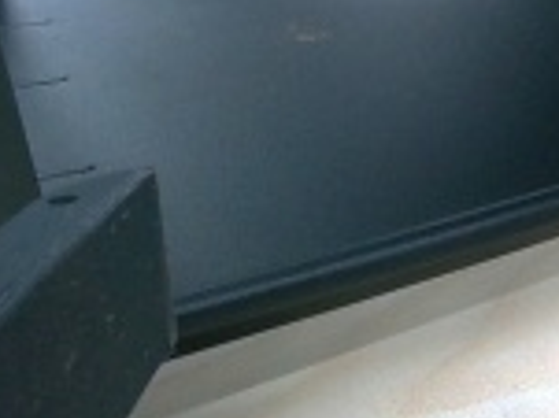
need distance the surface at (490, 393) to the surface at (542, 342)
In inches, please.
About 0.7 inches
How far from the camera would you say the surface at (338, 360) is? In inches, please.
About 6.4 inches
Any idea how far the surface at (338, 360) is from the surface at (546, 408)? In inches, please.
About 1.6 inches
